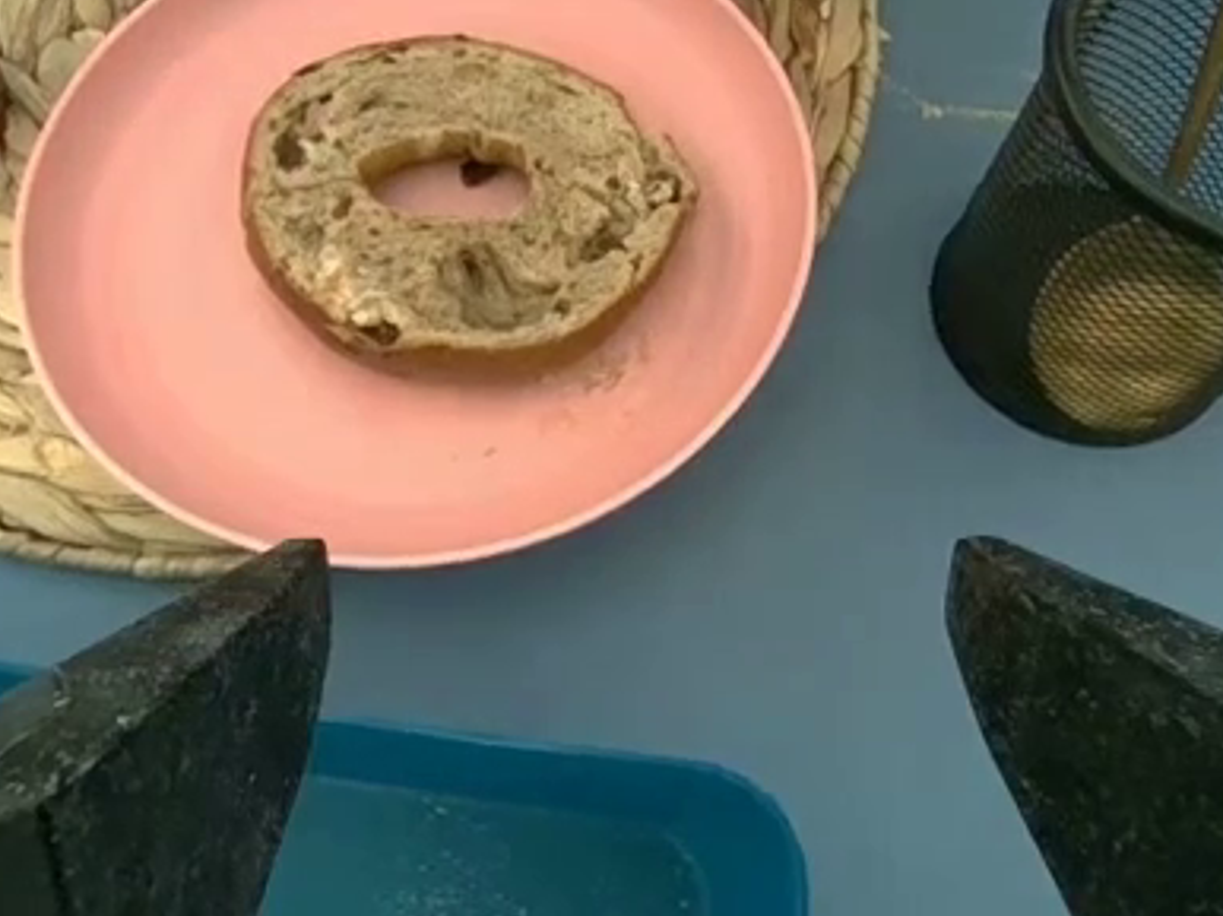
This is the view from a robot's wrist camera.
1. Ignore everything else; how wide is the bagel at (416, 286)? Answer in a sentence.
The span of the bagel at (416, 286) from edge to edge is 11.2 centimetres.
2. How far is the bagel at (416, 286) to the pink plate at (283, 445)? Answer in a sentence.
Measured in 3D, the distance from the bagel at (416, 286) to the pink plate at (283, 445) is 5.2 centimetres.
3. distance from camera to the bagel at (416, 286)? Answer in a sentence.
The distance from the camera to the bagel at (416, 286) is 24.2 centimetres.
